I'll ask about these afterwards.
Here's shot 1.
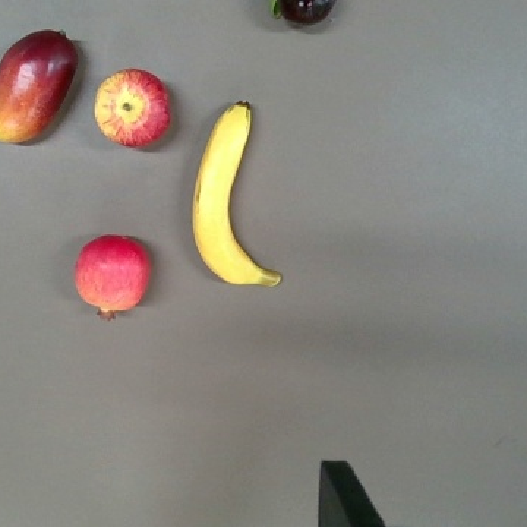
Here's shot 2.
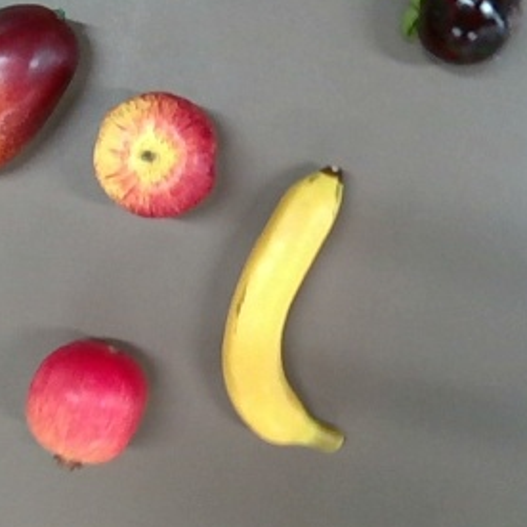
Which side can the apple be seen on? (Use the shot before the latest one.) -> Left.
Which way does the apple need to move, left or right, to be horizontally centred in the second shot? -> Right.
